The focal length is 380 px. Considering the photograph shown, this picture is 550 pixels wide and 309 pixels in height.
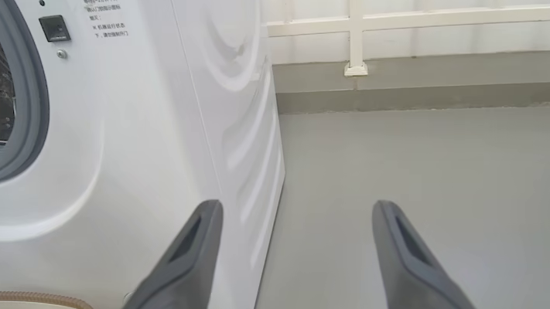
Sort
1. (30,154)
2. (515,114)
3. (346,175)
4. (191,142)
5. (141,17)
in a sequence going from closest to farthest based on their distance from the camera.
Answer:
1. (141,17)
2. (191,142)
3. (30,154)
4. (346,175)
5. (515,114)

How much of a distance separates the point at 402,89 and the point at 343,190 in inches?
17.00

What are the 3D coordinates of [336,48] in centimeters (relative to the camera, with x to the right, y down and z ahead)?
(19.5, -34.0, 121.6)

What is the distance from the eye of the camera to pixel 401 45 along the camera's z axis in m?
1.225

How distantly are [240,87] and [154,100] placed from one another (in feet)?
0.685

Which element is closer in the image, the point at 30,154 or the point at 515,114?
the point at 30,154

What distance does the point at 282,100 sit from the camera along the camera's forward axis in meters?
1.161

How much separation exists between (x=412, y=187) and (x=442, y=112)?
0.367 m

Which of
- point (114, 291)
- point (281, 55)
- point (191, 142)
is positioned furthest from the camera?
point (281, 55)

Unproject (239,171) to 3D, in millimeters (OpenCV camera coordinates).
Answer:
(-48, 23, 516)

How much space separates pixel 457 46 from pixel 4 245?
1.253 m

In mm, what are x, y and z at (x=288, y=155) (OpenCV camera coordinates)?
(32, 2, 982)

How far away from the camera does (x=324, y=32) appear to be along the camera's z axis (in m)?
1.110

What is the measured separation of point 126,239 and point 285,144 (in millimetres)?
634

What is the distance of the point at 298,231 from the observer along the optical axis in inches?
29.14

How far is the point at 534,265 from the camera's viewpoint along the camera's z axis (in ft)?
1.961

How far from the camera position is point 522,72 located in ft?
3.482

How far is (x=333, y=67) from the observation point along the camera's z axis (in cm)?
124.7

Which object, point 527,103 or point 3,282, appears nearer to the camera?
point 3,282

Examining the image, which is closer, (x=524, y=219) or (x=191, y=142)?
(x=191, y=142)

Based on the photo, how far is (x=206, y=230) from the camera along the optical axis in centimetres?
9.3

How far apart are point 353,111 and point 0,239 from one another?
2.959 ft

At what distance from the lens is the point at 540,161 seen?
81.9 cm
